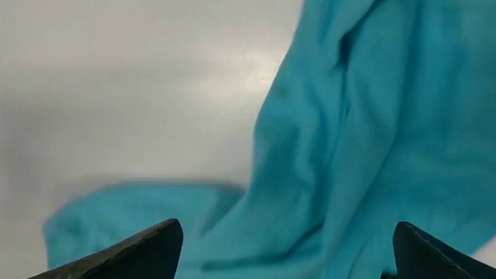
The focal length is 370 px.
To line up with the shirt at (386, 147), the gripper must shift right.
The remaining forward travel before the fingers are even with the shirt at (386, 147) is 0.095 m.
